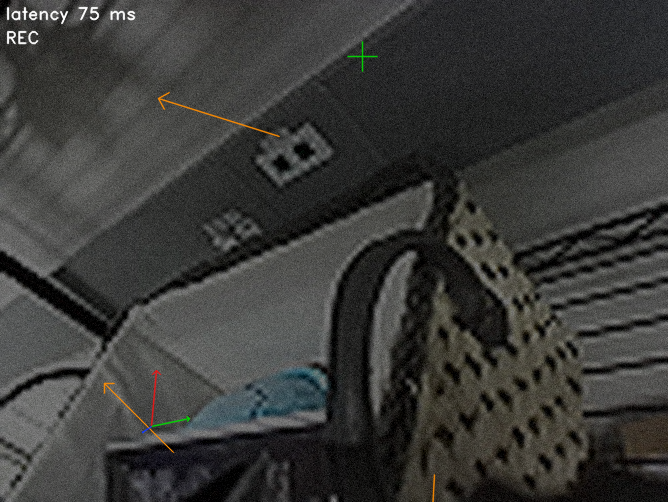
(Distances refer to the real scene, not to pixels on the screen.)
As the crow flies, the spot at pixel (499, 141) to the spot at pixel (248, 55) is 21.7 cm.
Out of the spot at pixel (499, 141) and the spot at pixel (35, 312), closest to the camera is the spot at pixel (499, 141).
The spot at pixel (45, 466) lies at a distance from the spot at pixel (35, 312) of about 48.3 cm.
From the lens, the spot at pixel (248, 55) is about 39.4 cm away.
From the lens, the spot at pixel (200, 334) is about 45.9 cm away.
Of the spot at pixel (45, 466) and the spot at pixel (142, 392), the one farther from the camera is the spot at pixel (142, 392).
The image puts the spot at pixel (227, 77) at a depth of 41.5 cm.
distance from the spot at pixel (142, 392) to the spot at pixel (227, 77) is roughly 31.1 cm
